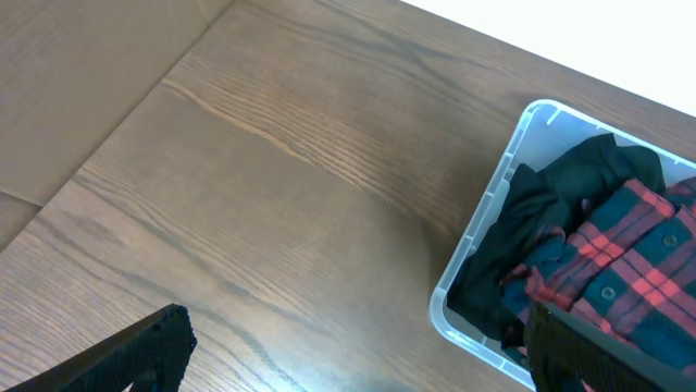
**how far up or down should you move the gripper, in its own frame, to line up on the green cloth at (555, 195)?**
0.082 m down.

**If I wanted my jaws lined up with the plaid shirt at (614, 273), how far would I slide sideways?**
0.234 m to the right.

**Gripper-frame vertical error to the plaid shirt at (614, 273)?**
0.125 m down.

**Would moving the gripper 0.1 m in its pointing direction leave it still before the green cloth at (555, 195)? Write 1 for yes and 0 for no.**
1

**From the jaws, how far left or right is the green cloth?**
0.205 m to the right.

